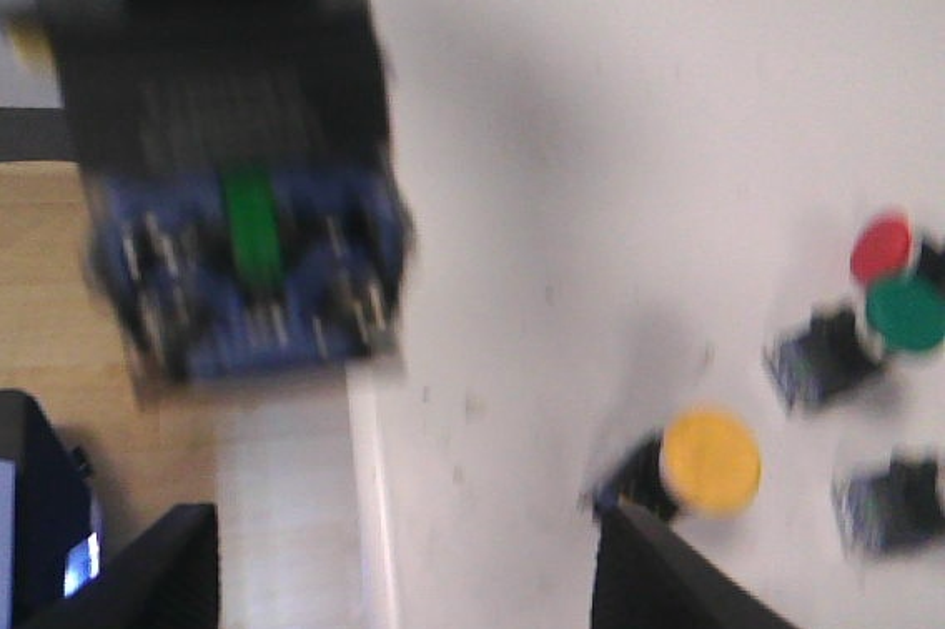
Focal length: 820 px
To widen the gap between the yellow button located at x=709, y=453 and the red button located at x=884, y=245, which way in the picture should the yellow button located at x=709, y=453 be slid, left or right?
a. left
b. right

a

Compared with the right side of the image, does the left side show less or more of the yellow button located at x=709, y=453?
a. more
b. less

b

